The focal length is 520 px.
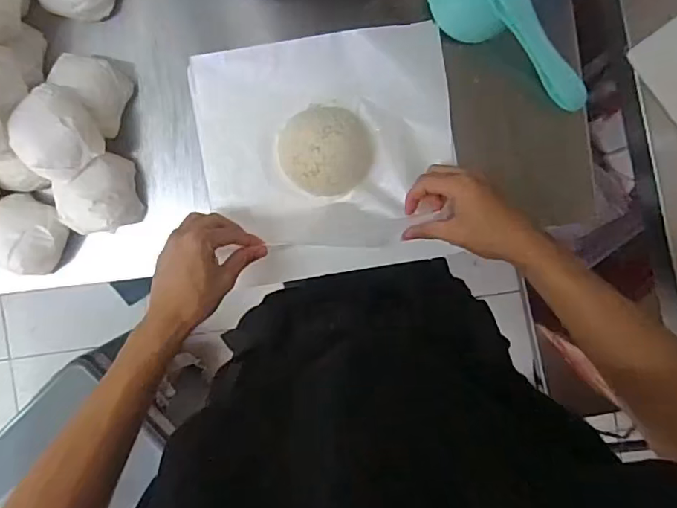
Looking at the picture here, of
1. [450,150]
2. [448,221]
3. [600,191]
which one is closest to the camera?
[448,221]

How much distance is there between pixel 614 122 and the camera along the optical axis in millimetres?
604

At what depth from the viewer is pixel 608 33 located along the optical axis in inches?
22.81

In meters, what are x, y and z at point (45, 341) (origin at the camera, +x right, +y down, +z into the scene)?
(-0.872, 0.255, 1.523)

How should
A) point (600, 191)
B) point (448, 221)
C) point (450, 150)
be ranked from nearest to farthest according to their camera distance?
1. point (448, 221)
2. point (450, 150)
3. point (600, 191)

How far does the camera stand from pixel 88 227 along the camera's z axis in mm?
527

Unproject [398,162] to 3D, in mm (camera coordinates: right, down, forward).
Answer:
(63, -99, 553)

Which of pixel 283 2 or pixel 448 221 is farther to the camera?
pixel 283 2

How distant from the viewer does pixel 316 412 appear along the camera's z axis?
467 mm

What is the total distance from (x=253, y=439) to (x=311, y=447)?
5.0 centimetres

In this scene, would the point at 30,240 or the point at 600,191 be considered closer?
the point at 30,240

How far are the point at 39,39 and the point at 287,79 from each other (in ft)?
0.901

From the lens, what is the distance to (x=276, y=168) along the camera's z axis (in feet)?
1.844

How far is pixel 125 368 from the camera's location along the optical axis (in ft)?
1.343

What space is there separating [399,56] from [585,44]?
9.44 inches

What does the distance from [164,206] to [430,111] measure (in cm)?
30.8

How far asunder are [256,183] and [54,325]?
1277 mm

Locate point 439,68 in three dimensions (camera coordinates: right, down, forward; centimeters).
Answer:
(10.3, -19.3, 52.9)

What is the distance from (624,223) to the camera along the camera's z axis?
61.8 centimetres

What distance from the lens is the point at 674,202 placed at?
1.883 ft

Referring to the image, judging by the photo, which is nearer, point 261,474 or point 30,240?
point 261,474

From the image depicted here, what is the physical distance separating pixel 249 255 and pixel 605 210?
0.427m

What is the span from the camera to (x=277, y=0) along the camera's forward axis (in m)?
0.561
